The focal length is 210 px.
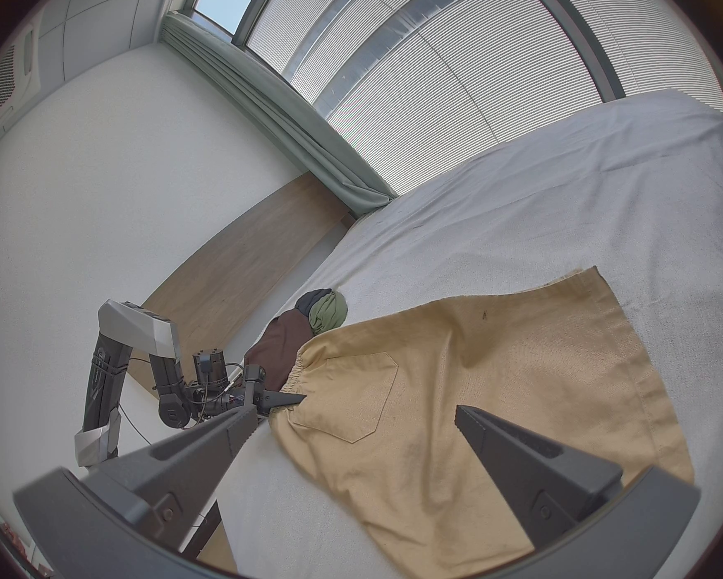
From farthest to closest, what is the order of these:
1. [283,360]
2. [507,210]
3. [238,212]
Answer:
[238,212] → [283,360] → [507,210]

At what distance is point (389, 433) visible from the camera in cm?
18.7

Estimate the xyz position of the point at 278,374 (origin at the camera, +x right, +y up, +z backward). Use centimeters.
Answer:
(-18.4, -18.9, -43.7)

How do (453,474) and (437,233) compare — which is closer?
(453,474)

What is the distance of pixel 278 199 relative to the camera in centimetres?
113.8

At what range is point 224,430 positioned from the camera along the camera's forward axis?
0.203ft

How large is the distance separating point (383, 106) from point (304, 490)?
144.1 cm

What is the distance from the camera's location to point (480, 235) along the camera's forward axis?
1.193ft

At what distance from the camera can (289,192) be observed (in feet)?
3.902

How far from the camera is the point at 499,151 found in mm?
672

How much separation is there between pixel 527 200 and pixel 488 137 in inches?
33.08

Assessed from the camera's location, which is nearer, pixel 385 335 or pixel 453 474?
pixel 453 474

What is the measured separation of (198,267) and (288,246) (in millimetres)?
468

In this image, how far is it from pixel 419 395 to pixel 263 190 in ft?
4.311

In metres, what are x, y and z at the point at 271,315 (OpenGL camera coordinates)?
(-0.439, -0.122, -0.987)

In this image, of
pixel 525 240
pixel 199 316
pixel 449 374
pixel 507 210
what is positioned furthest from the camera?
pixel 199 316

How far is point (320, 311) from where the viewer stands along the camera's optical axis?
0.525 m

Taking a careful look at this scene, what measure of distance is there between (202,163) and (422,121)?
120.4cm

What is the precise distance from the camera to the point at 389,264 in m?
0.544

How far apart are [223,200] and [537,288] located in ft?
4.248

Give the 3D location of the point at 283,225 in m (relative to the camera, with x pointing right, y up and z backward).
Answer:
(-0.427, 0.358, -1.125)

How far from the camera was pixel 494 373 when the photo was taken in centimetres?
17.4
